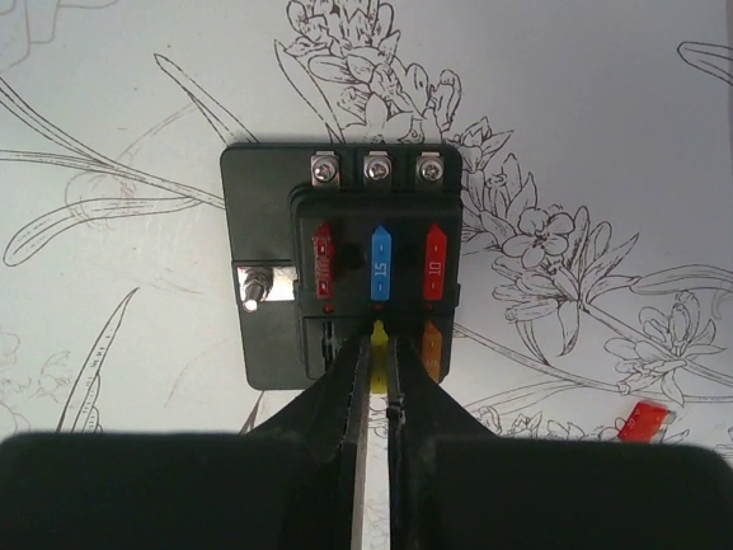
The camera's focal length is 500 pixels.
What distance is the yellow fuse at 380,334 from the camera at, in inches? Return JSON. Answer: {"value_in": 5.7}
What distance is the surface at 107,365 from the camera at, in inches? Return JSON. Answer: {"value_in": 7.0}
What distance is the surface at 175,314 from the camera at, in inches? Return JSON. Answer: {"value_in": 6.7}
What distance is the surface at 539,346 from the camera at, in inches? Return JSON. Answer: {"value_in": 7.1}
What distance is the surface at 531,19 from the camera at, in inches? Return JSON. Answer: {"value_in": 5.4}
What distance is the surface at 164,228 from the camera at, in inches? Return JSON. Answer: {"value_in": 6.2}
